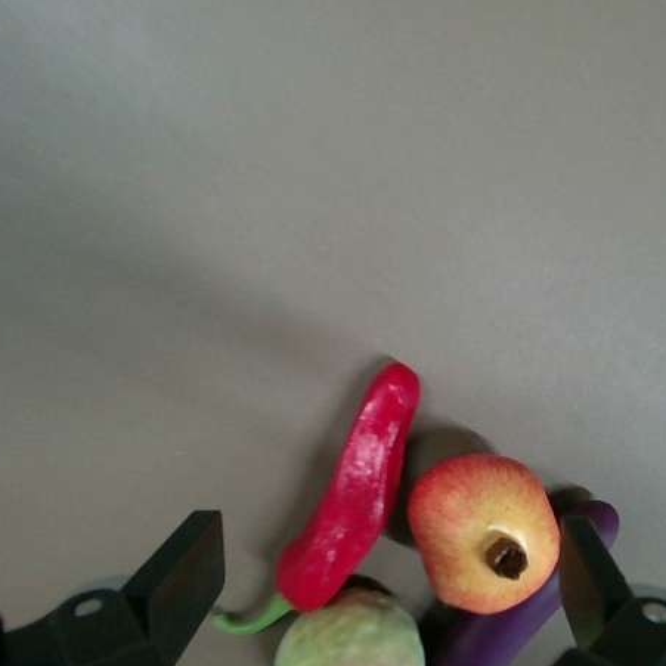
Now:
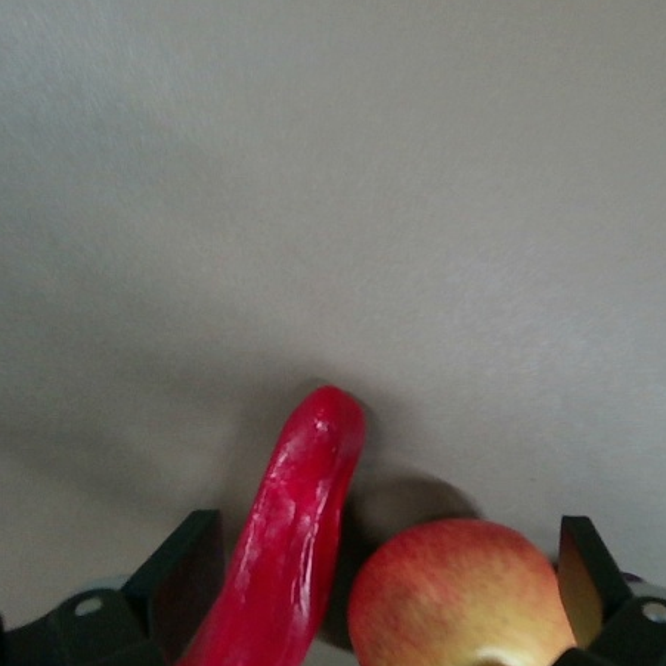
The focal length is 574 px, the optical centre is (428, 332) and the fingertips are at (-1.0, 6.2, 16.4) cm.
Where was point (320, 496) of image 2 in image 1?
[391, 432]
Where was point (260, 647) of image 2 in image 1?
[352, 524]
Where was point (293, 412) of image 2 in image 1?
[373, 379]
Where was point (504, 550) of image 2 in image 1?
[509, 469]
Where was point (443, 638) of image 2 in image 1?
[468, 516]
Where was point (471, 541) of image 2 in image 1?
[489, 463]
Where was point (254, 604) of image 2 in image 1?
[348, 499]
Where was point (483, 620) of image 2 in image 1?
[493, 507]
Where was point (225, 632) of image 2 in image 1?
[330, 515]
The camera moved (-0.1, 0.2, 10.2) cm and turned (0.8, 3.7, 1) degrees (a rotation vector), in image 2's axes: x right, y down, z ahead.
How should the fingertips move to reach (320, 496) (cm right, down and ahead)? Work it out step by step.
In image 1: (391, 432)
Lens distortion: small
Corrected for the turn = (391, 432) rotated by (-0.8, -3.7, -1) degrees = (355, 442)
Parallax in y = 442 - 496 = -54 px
Pixels from centre = 442 - 332 = 110 px
Depth = (focal length * move down - pixels from centre * move ahead) / parallax = (574 * 0.2 - 110 * 10.2) / (-54) = (114.8 - 1122) / (-54) = -1007.2 / (-54) = 18.7 cm
Right of the camera = (x - centre x) * depth / focal length = (320 - 428) * 18.7 / 574 = -3.5 cm
Down from the camera = (y - centre y) * depth / focal length = (496 - 332) * 18.7 / 574 = 5.3 cm
From the fingertips = (right, down, depth) - fingertips = (-3.5, 5.3, 18.7) - (-1.0, 6.2, 16.4) = (-2.5, -0.9, 2.3) cm
Between the fingers? no
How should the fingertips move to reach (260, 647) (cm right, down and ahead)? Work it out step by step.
In image 1: (352, 524)
Lens distortion: small
Corrected for the turn = (352, 524) rotated by (-0.8, -3.7, -1) degrees = (317, 537)
Parallax in y = 537 - 647 = -110 px
Pixels from centre = 537 - 332 = 205 px
Depth = (focal length * move down - pixels from centre * move ahead) / parallax = (574 * 0.2 - 205 * 10.2) / (-110) = (114.8 - 2091) / (-110) = -1976.2 / (-110) = 18.0 cm
Right of the camera = (x - centre x) * depth / focal length = (260 - 428) * 18.0 / 574 = -5.3 cm
Down from the camera = (y - centre y) * depth / focal length = (647 - 332) * 18.0 / 574 = 9.9 cm
From the fingertips = (right, down, depth) - fingertips = (-5.3, 9.9, 18.0) - (-1.0, 6.2, 16.4) = (-4.3, 3.7, 1.6) cm
Between the fingers? no
